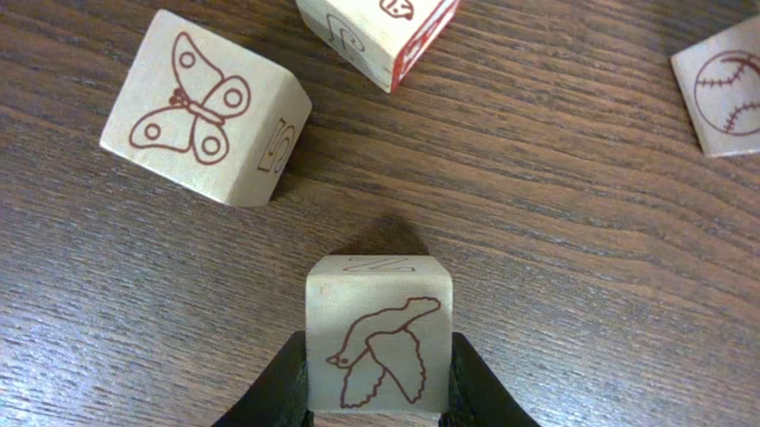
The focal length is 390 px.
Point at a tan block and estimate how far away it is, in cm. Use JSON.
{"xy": [716, 67], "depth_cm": 9.6}
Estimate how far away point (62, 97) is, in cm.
10.7
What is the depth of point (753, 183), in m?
0.112
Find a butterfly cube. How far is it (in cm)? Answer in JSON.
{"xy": [211, 107], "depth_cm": 7.7}
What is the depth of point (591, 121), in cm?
11.0
